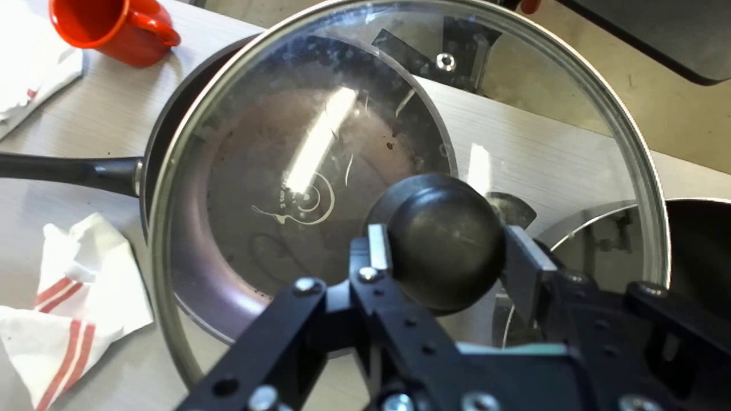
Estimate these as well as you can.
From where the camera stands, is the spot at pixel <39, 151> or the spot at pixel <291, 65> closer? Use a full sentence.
The nearer to the camera, of the spot at pixel <39, 151> and the spot at pixel <291, 65>, is the spot at pixel <291, 65>.
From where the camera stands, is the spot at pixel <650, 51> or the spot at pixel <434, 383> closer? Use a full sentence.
The nearer to the camera, of the spot at pixel <650, 51> and the spot at pixel <434, 383>, is the spot at pixel <434, 383>.
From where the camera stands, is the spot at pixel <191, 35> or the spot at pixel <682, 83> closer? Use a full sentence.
The nearer to the camera, of the spot at pixel <191, 35> and the spot at pixel <682, 83>, is the spot at pixel <191, 35>.
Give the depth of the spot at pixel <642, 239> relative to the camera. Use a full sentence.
The depth of the spot at pixel <642, 239> is 0.211 m.
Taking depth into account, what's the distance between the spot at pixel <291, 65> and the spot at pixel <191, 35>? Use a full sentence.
The actual distance between the spot at pixel <291, 65> and the spot at pixel <191, 35> is close to 0.338 m.
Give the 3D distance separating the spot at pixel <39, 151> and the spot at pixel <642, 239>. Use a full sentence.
Between the spot at pixel <39, 151> and the spot at pixel <642, 239>, the distance is 0.629 m.
